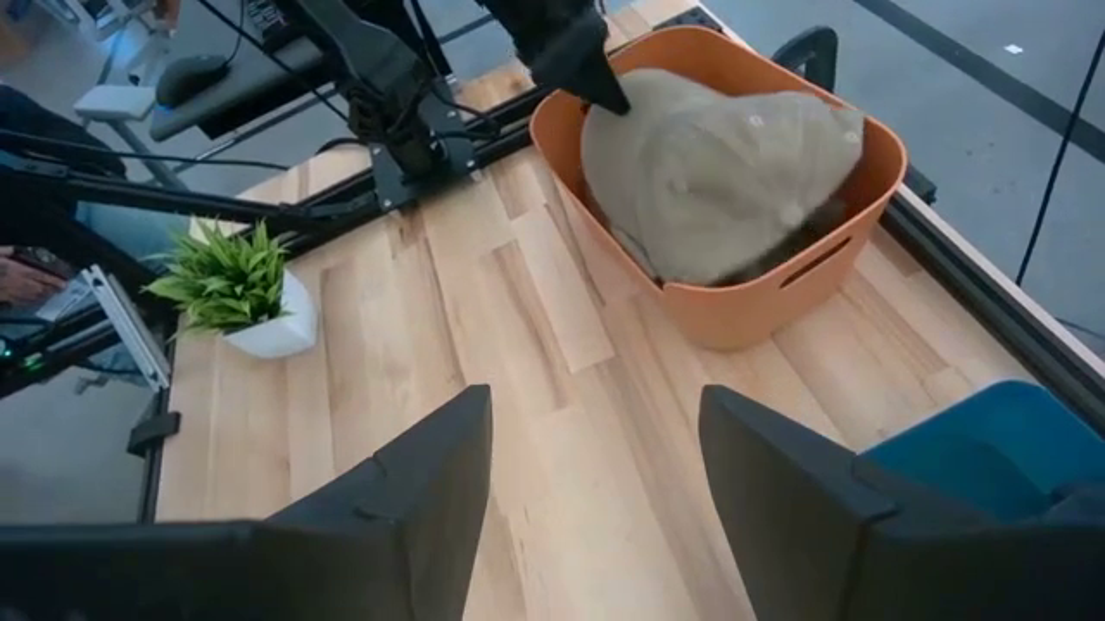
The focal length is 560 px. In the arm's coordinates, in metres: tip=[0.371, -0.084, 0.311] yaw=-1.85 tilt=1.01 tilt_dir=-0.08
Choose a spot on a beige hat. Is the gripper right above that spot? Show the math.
Beige hat: pixel (715, 169)
Where the gripper would land: (713, 619)
Offset right in the image ≈ 0.050 m
Offset up in the image ≈ 0.238 m
Image right, in the arm's axes = (cos(yaw), sin(yaw)) = (cos(-1.85), sin(-1.85)) = (-0.276, -0.961)
Image up, in the arm's axes = (-sin(yaw), cos(yaw)) = (0.961, -0.276)
Move = offset right × image right + offset up × image up = 0.050 × (-0.276, -0.961) + 0.238 × (0.961, -0.276) = (0.215, -0.114) m
Goal = tip + move = (0.371, -0.084) + (0.215, -0.114) = (0.586, -0.198) m
Distance to move = √(0.215² + (-0.114)²) = 0.243 m
Lined up (within 0.02 m)? 0.243 ≥ 0.02, so no
